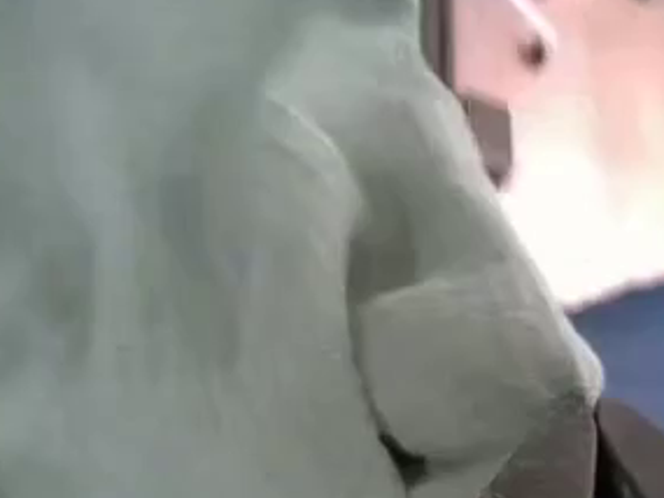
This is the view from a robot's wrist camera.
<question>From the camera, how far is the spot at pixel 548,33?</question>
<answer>Around 1.76 meters</answer>
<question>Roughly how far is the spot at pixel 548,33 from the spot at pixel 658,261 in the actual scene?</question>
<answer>Around 0.60 meters</answer>
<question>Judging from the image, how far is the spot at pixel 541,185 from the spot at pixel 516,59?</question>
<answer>Around 0.33 meters</answer>
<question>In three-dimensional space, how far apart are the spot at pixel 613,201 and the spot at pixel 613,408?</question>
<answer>Around 1.65 meters</answer>
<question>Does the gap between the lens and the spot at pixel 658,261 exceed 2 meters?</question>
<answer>No</answer>
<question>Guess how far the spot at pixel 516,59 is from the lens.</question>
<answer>Around 1.71 meters</answer>
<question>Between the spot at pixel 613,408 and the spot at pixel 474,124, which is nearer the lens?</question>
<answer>The spot at pixel 613,408</answer>
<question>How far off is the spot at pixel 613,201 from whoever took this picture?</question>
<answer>Around 1.63 meters</answer>
